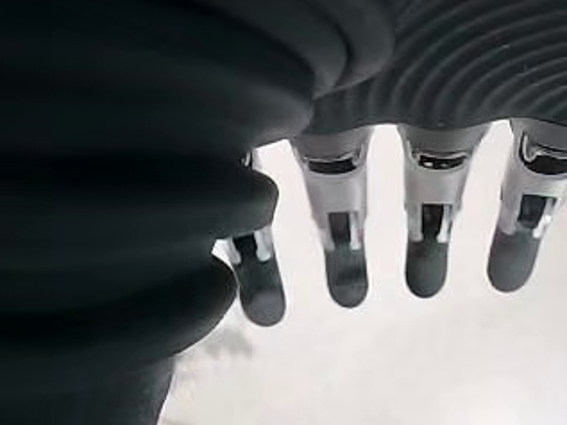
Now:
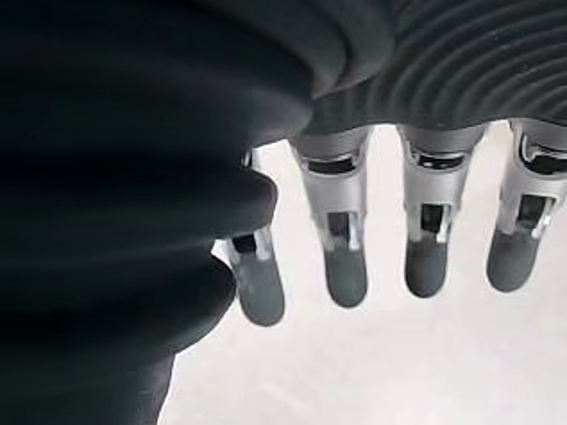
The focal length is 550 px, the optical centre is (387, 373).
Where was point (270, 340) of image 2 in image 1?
[349, 365]
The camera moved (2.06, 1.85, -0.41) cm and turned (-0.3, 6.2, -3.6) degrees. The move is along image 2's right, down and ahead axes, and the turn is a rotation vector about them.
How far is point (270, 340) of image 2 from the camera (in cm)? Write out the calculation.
Match in image 1: (349, 365)
Lens distortion: small
Corrected for the turn = (349, 365) rotated by (0.3, -6.2, 3.6) degrees = (289, 358)
Parallax in x = 289 − 270 = 19 px
Pixels from centre = 289 − 387 = -98 px
Depth = (focal length × move right − pixels from centre × move ahead) / parallax = (550 × 2.06 − (-98) × (-0.41)) / 19 = (1133 − 40.18) / 19 = 1092.82 / 19 = 57.5 cm
